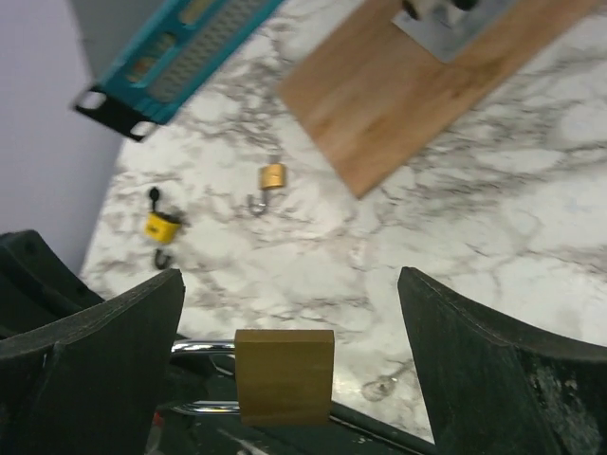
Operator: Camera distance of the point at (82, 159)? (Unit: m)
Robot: Depth: 0.689 metres.
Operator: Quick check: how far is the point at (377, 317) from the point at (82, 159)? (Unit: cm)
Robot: Close to 61.5 centimetres.
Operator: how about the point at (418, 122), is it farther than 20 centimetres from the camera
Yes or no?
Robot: yes
